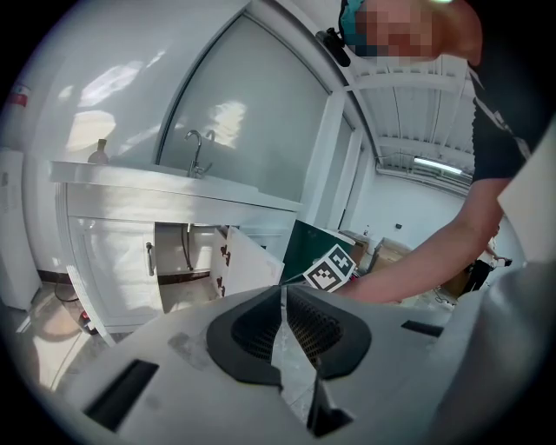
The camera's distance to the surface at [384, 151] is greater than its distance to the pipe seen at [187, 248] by 1.98 m.
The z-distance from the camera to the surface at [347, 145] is 2.20 m.
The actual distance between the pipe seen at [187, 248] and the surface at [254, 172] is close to 0.81 m.
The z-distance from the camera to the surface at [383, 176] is 3.23 m.
